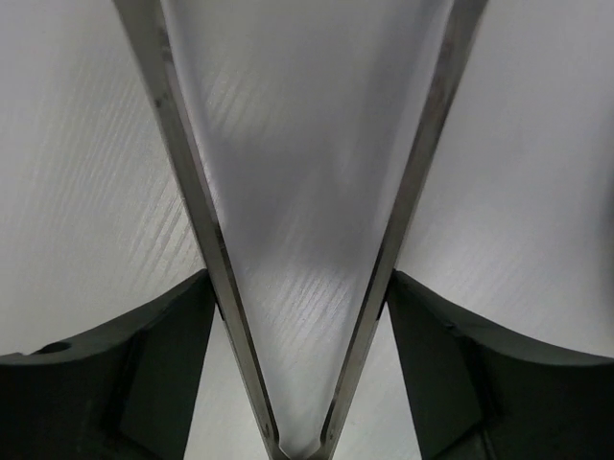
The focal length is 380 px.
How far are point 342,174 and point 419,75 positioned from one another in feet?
0.141

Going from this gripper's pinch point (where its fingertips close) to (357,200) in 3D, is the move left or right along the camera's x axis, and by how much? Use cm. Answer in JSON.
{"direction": "right", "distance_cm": 2.1}

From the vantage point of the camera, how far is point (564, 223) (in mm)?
146

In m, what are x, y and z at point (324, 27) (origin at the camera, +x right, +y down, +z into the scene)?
(0.005, -0.068, 0.122)

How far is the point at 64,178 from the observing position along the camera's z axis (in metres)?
0.141

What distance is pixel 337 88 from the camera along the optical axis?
0.129m

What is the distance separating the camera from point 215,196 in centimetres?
14.3

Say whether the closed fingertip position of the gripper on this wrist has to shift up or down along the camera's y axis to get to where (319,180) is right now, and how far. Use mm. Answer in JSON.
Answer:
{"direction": "up", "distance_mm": 39}

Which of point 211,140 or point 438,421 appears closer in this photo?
point 438,421

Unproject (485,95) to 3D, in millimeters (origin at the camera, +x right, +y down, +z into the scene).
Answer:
(62, -48, 129)

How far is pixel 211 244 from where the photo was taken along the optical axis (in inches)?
5.92

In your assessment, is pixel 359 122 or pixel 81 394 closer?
pixel 81 394

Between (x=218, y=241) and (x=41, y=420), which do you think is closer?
(x=41, y=420)

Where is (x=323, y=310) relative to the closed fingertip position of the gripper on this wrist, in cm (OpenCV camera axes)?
(0.9, 1.4, 1.2)

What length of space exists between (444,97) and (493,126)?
2.1cm

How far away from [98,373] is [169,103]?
0.306 ft

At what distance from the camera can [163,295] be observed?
0.113 meters

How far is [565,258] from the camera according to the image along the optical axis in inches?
5.98

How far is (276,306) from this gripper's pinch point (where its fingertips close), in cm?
2.0

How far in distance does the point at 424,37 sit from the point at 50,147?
13.8cm

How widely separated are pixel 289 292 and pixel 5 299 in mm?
123

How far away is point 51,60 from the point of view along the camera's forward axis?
126mm

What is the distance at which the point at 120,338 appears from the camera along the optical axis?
0.265 ft

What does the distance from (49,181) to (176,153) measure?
0.051 m

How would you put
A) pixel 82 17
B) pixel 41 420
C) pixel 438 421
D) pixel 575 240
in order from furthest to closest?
1. pixel 575 240
2. pixel 82 17
3. pixel 438 421
4. pixel 41 420

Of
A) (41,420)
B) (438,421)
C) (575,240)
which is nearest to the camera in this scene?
(41,420)

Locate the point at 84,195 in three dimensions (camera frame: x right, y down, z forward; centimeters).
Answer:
(-8.6, -1.5, 14.3)
